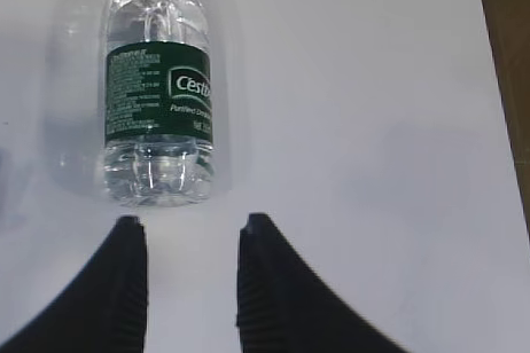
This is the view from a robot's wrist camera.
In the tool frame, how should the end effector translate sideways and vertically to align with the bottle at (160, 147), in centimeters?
left 1.3, then down 6.2
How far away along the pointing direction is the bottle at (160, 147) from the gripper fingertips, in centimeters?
15.7
